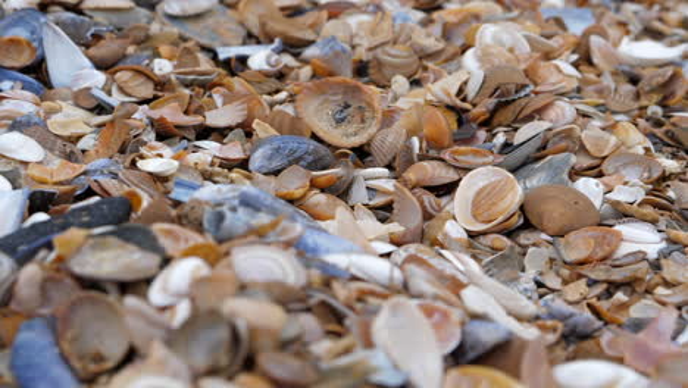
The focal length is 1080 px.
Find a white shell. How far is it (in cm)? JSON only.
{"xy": [368, 268], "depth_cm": 32.3}
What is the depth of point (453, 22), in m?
0.521
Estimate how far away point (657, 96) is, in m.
0.478
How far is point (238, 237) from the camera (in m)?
0.320
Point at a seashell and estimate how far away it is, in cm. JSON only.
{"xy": [113, 260], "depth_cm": 30.2}
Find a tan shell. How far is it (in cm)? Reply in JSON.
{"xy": [340, 110], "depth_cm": 42.5}
